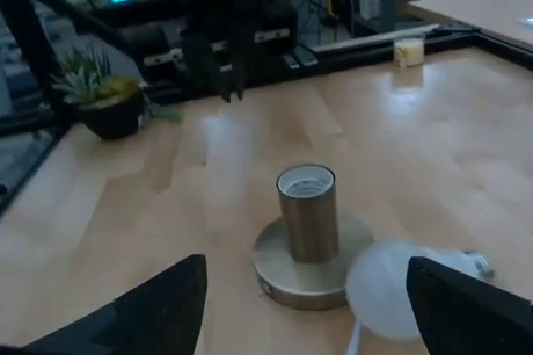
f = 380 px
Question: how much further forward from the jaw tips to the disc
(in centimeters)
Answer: 12.6

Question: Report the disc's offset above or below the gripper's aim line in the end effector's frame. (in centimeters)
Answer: down 8.7

